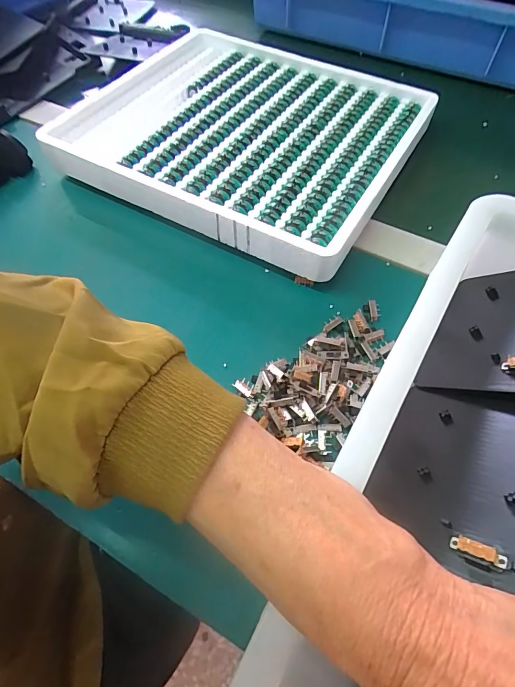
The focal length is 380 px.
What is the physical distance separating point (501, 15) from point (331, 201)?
1.080ft

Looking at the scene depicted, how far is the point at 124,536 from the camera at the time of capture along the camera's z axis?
235 mm

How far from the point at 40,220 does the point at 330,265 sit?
28.8cm

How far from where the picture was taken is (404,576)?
0.442 ft

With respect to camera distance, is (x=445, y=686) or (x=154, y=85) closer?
(x=445, y=686)

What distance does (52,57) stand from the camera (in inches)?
19.88

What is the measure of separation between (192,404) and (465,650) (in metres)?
0.12

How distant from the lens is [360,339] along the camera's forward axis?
0.30 meters

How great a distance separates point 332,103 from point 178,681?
105.0cm

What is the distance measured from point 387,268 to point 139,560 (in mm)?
290

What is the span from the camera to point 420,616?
0.419 feet

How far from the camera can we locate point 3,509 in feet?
1.03

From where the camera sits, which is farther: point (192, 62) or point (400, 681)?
point (192, 62)

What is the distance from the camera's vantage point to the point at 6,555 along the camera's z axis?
0.967 feet

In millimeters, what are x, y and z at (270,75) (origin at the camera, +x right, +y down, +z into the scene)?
(15, -320, 456)

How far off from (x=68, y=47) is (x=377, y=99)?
1.400 ft

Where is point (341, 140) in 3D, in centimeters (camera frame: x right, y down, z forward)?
(8.5, -20.5, 38.6)

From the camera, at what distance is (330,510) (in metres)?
0.15

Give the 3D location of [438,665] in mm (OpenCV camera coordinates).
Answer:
(57, 101, 119)

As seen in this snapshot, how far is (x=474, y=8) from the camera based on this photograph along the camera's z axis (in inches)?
17.10

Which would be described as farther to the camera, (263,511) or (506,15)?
(506,15)

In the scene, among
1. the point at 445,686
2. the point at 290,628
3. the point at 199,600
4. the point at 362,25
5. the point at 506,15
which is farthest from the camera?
the point at 362,25

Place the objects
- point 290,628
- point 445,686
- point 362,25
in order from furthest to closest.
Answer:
point 362,25 → point 290,628 → point 445,686
